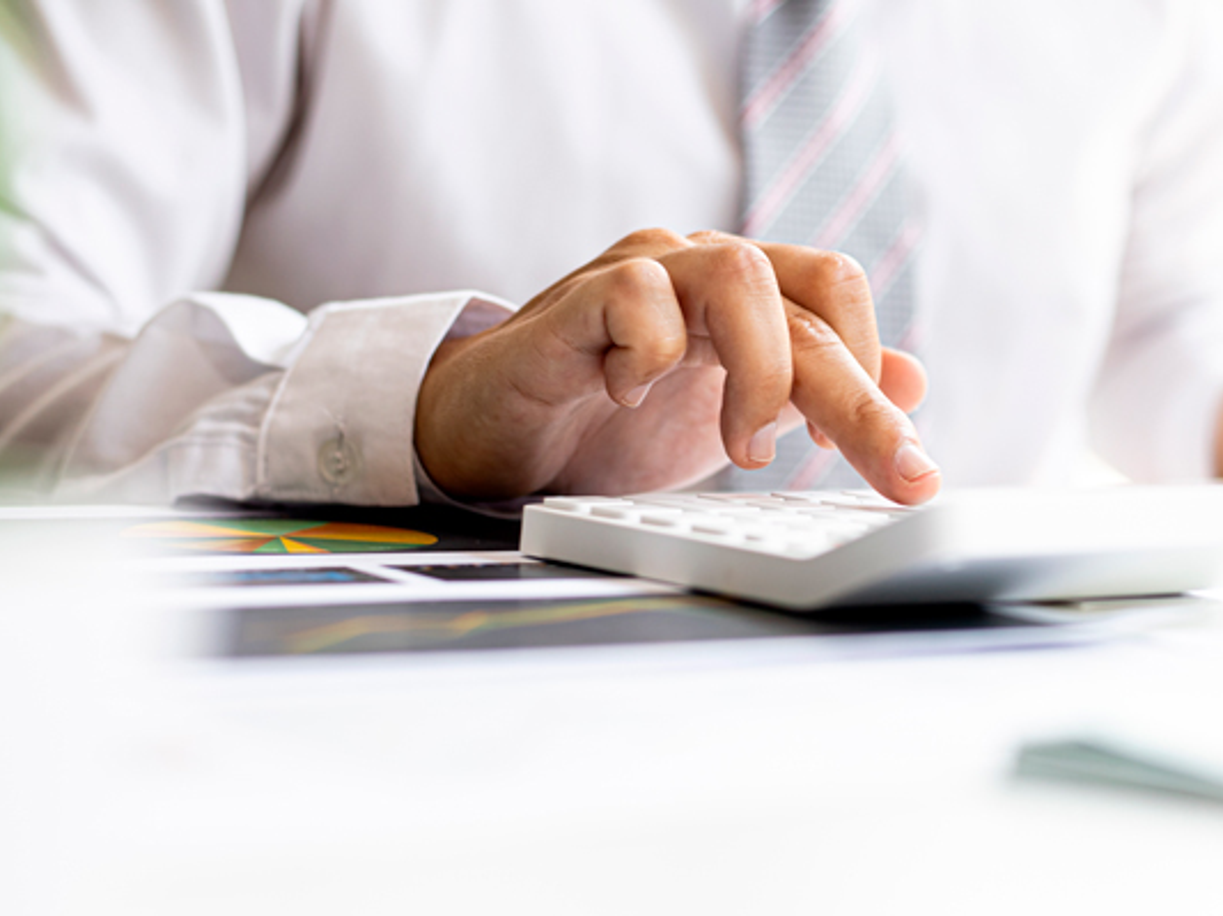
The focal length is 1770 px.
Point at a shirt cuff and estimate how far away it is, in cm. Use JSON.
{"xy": [361, 398], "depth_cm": 52.0}
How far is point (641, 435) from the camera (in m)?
0.536
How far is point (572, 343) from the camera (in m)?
0.449
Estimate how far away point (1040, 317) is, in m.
0.907
